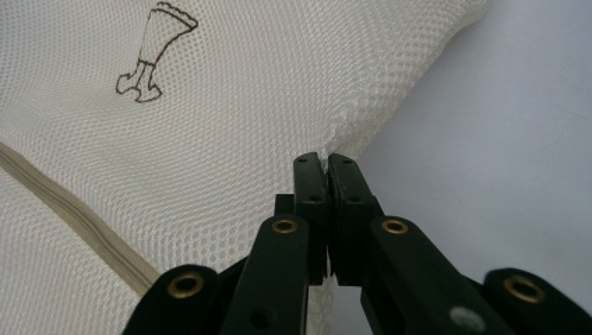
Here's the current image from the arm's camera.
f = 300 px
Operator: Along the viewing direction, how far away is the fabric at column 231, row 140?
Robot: ~6.7 inches
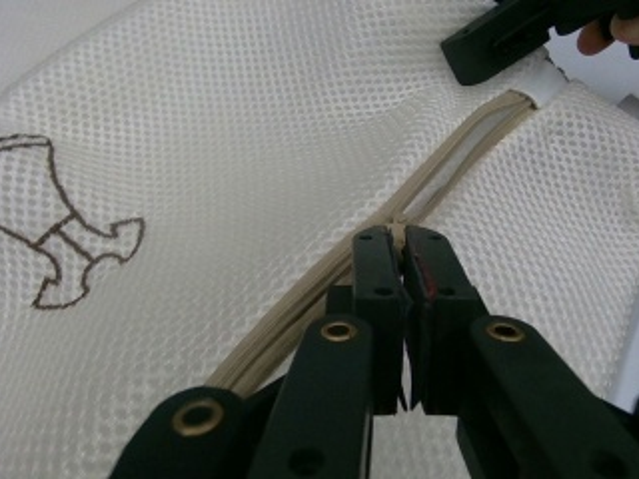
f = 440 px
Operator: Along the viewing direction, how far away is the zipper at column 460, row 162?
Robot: ~6.9 inches
